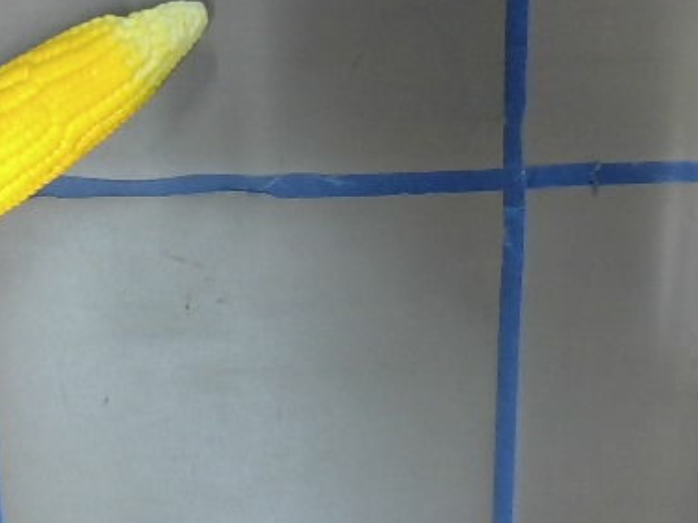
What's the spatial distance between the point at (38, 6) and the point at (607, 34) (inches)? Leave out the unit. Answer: 9.6
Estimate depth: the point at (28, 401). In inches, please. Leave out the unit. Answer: 15.2
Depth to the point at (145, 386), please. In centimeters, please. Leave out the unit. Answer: 39.0
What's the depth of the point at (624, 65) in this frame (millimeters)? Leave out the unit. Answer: 387
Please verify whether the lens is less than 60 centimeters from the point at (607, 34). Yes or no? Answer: Yes
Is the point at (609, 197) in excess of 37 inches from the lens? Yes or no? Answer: No
